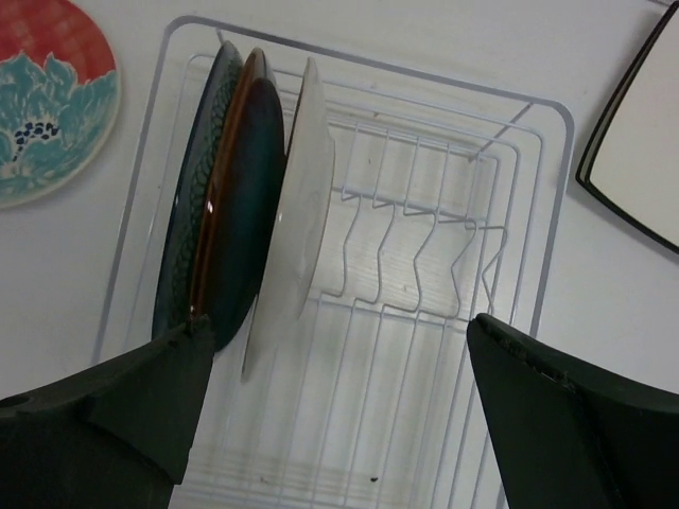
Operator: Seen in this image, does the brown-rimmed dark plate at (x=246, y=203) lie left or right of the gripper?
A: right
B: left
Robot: B: left
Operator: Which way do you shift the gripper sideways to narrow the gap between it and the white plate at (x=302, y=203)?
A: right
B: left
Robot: B: left
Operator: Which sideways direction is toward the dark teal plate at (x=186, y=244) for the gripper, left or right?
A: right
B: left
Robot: B: left
